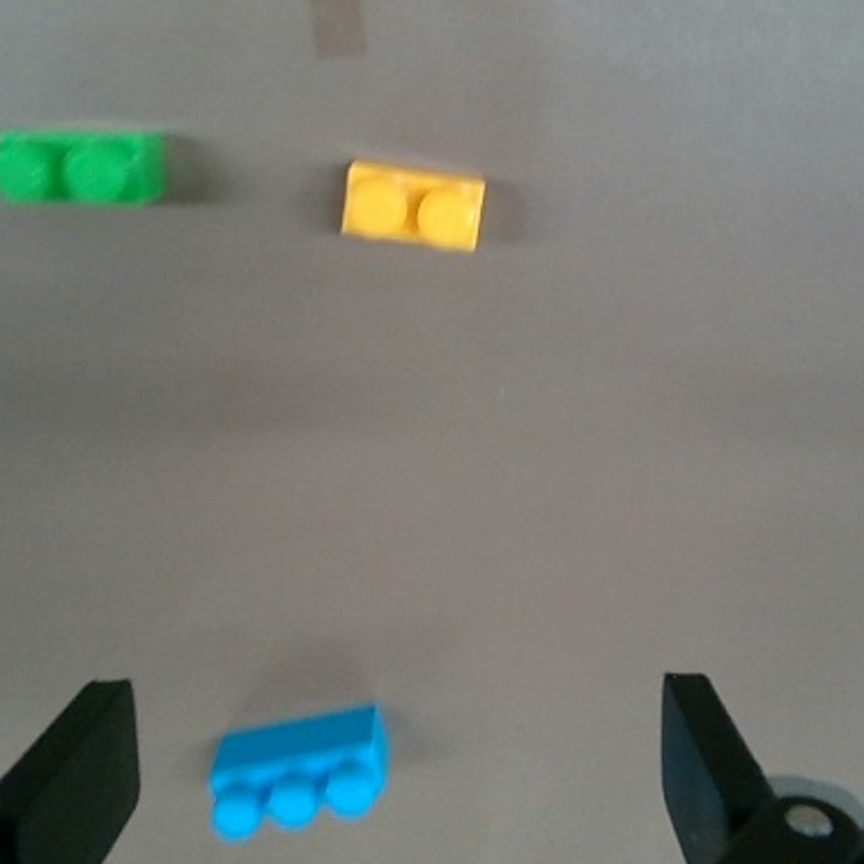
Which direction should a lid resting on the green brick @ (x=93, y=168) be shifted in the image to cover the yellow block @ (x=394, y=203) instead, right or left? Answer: right
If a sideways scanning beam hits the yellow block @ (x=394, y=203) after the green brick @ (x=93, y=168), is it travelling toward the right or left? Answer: right
